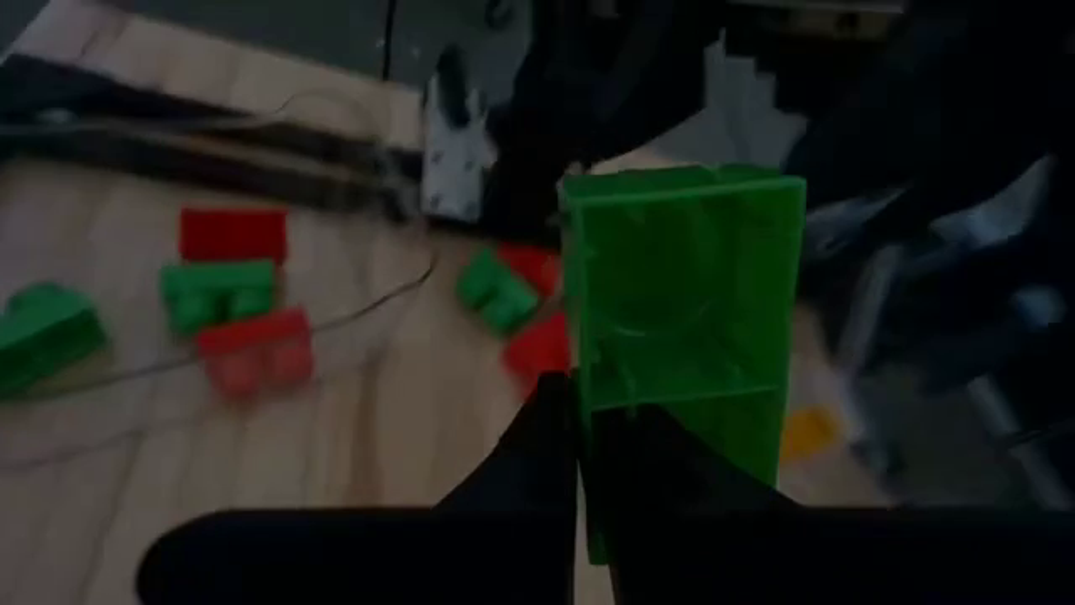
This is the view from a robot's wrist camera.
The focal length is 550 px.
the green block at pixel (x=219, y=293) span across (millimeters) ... 38
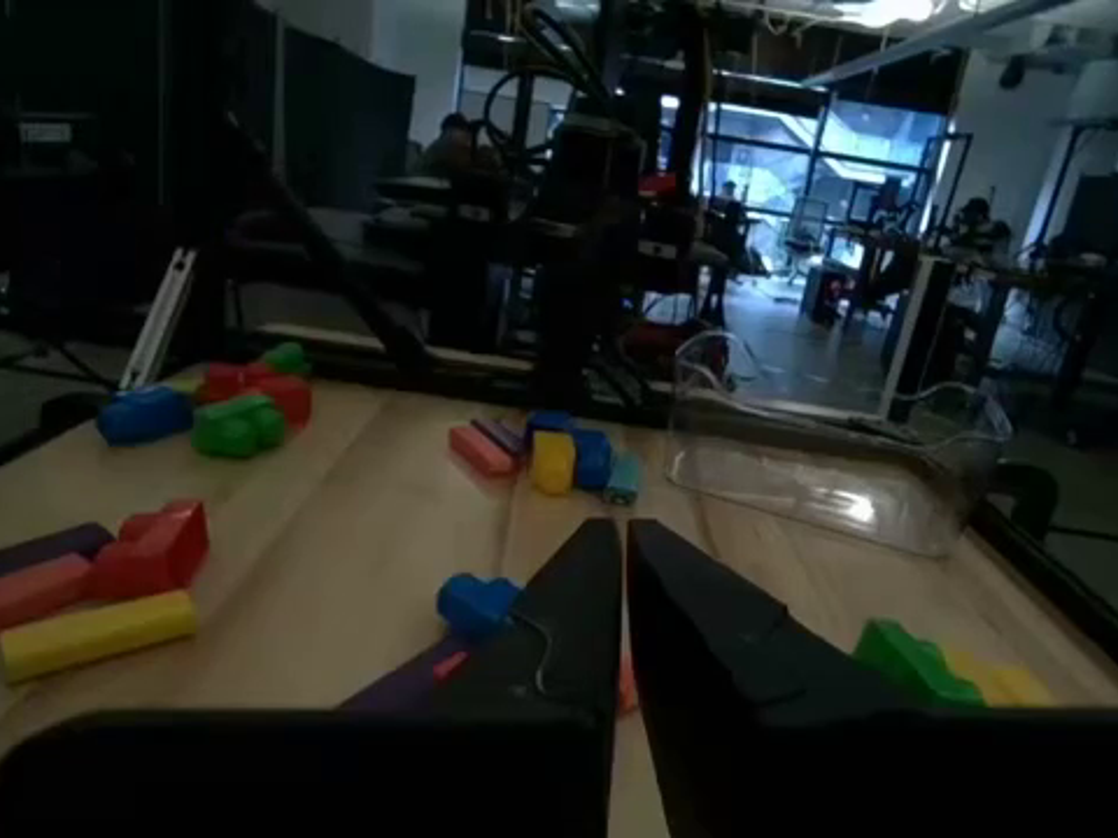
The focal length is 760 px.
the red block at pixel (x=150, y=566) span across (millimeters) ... 57
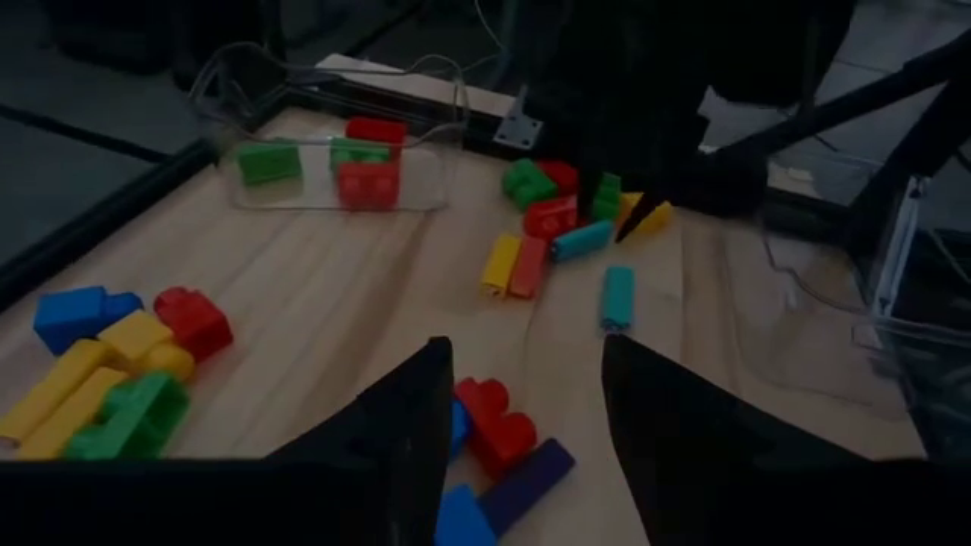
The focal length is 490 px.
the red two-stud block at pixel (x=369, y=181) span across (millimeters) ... 61
